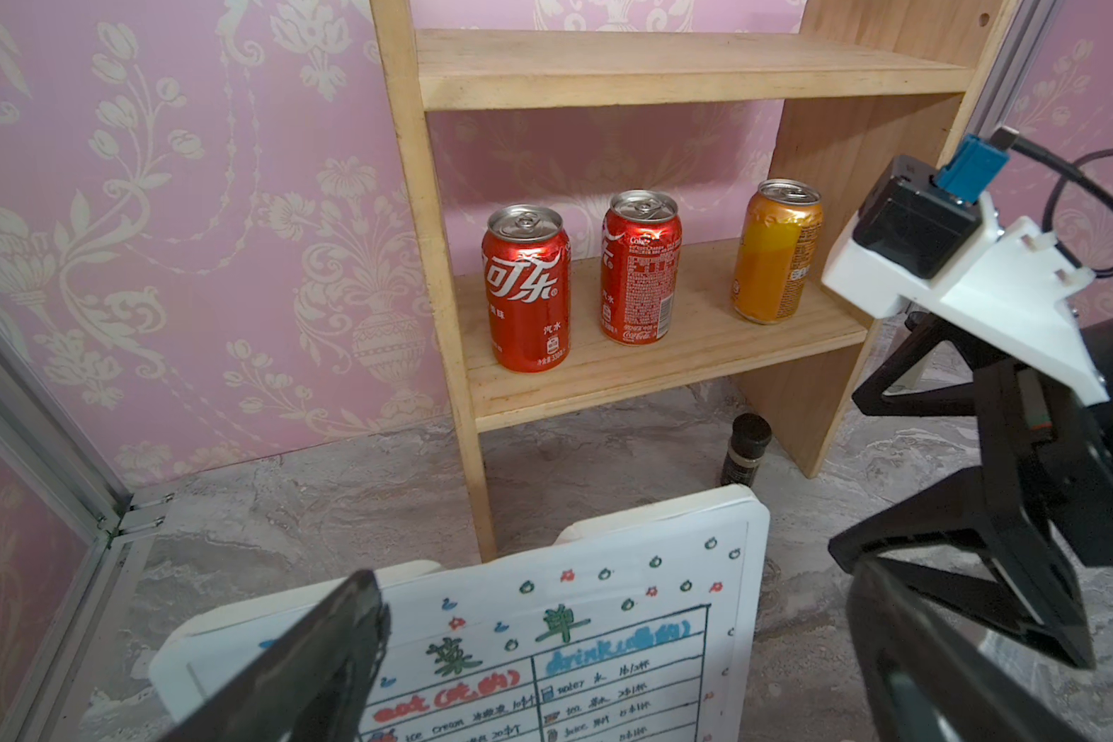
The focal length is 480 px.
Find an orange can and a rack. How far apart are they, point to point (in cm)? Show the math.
Orange can: pixel (785, 214), depth: about 39.5 cm
Rack: pixel (879, 72), depth: about 31.3 cm
Gap in the image plane: about 7.8 cm
Depth gap = 39.5 - 31.3 = 8.2 cm
Total distance = sqrt(gap in the image plane^2 + depth gap^2) = sqrt(7.8^2 + 8.2^2) = 11.3 cm
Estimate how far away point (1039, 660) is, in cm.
44.0
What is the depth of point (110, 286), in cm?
44.2
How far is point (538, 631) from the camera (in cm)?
19.8
